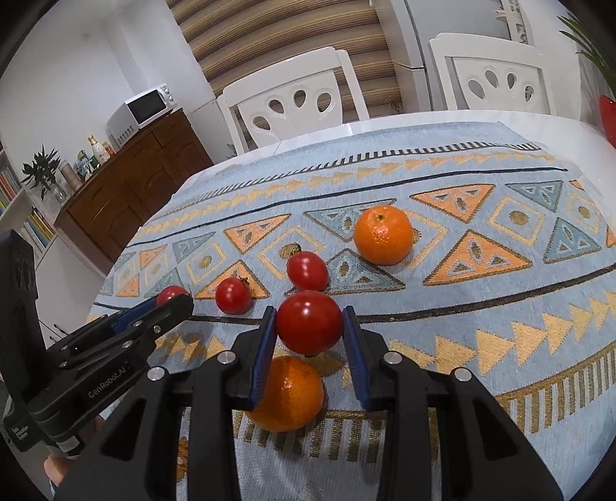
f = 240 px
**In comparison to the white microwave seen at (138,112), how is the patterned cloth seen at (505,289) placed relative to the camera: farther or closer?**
closer

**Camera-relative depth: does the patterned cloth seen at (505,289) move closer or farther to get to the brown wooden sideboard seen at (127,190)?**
farther

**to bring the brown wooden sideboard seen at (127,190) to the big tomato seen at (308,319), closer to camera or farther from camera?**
closer

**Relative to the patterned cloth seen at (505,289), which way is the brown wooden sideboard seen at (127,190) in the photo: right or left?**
left

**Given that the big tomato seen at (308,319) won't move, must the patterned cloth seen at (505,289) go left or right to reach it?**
left

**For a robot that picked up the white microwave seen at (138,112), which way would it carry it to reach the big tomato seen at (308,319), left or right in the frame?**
right

